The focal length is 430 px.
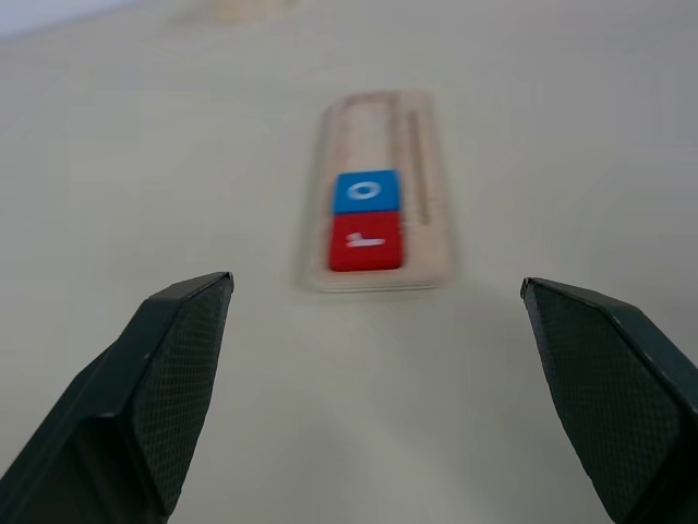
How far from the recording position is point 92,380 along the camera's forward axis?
60 mm

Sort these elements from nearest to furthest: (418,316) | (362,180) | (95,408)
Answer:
(95,408) → (418,316) → (362,180)

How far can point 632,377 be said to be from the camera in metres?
0.065

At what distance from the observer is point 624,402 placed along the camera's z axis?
6.7cm

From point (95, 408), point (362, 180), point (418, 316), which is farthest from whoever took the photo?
point (362, 180)

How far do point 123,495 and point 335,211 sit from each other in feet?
0.501

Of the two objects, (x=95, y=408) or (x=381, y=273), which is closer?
(x=95, y=408)

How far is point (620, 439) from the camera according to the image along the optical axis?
67 millimetres

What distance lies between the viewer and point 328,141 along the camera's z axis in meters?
0.258

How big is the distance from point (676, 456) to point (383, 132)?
8.91 inches

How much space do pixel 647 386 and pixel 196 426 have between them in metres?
0.076

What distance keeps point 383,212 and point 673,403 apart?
0.484ft

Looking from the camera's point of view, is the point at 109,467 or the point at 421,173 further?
the point at 421,173

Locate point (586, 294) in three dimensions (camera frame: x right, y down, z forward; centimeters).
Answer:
(4.7, 0.6, 8.3)

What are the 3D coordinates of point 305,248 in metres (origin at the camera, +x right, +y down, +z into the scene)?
(-0.020, -0.008, 0.202)

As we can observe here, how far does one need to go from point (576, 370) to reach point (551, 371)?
0.011 meters

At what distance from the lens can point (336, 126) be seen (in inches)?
10.58

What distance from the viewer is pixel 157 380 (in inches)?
2.48

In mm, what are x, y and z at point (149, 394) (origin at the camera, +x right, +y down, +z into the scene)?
(-28, 19, 61)

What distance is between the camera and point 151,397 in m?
0.062

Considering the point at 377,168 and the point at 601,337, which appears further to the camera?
the point at 377,168

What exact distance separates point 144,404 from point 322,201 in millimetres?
171

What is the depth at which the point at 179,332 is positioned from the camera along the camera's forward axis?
0.070m
